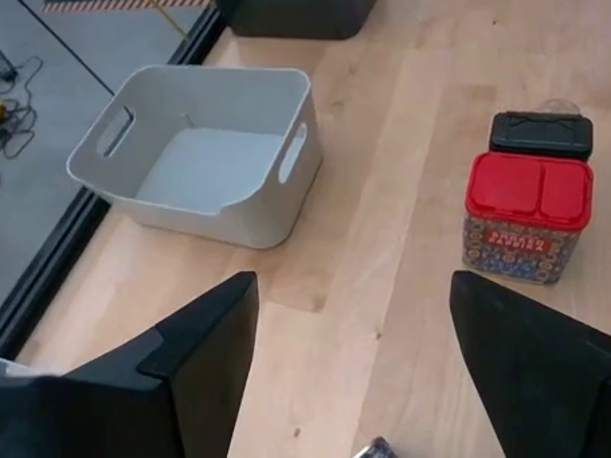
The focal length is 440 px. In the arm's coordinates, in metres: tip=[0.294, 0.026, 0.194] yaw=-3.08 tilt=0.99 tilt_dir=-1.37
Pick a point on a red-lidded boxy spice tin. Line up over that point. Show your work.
Red-lidded boxy spice tin: at (529, 191)
Spot straight below the gripper: (399, 435)
Error right in the picture ≈ 0.092 m
Error up in the picture ≈ 0.109 m
Picture right, in the arm's axes = (cos(yaw), sin(yaw)) = (cos(-3.08), sin(-3.08)) = (-0.998, -0.062)
Picture up, in the arm's axes = (-sin(yaw), cos(yaw)) = (0.062, -0.998)
Move = error right * picture right + error up * picture up = 0.092 * (-0.998, -0.062) + 0.109 * (0.062, -0.998) = (-0.085, -0.114) m
Goal = tip + move = (0.294, 0.026) + (-0.085, -0.114) = (0.209, -0.088) m
Length of the move = sqrt((-0.085)^2 + (-0.114)^2) = 0.142 m
Lined up already (within 0.02 m)? 0.142 >= 0.02, so no
